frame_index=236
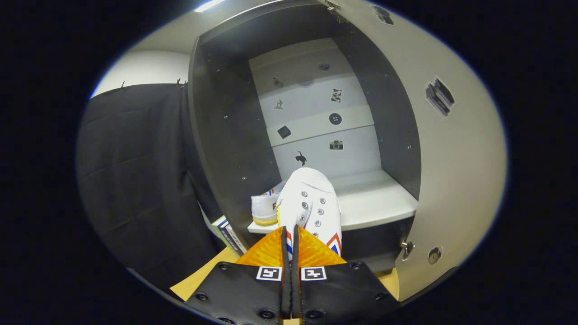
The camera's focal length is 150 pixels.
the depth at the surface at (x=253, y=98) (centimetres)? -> The surface at (x=253, y=98) sits about 43.3 cm away.
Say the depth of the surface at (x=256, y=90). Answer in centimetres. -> About 46.5 cm from the camera.
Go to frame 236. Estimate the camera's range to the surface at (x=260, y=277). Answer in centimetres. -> Estimated at 5.8 cm.
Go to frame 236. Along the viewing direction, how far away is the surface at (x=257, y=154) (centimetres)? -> The surface at (x=257, y=154) sits about 40.5 cm away.
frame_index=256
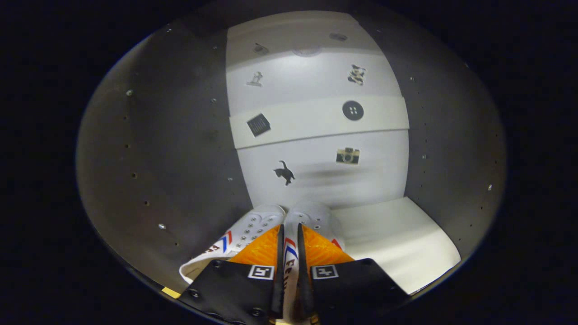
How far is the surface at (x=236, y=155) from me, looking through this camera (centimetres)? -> Close to 27.8 cm.
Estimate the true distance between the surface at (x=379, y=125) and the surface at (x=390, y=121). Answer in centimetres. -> About 2.9 cm apart.
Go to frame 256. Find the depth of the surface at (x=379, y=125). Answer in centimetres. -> The surface at (x=379, y=125) sits about 22.7 cm away.
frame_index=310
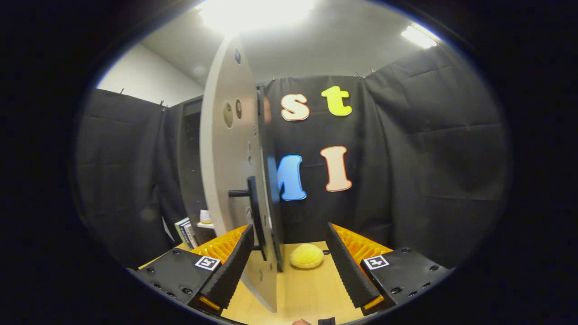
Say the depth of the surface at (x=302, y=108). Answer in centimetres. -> Maybe 96.6 cm.
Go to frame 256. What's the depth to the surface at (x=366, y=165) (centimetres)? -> About 25.4 cm from the camera.
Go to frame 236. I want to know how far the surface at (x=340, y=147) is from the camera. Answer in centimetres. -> Around 44.9 cm.
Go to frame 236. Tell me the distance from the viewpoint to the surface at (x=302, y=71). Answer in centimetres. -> Around 40.2 cm.
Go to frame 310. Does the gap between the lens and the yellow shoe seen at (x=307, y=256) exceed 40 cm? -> yes
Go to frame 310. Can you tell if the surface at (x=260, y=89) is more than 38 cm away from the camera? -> yes
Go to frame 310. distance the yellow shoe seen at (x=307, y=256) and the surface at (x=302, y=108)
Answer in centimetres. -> The distance is about 103.0 cm.
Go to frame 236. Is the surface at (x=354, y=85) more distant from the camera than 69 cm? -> no
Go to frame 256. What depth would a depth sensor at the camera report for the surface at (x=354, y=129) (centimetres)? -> It's about 23.8 cm away.
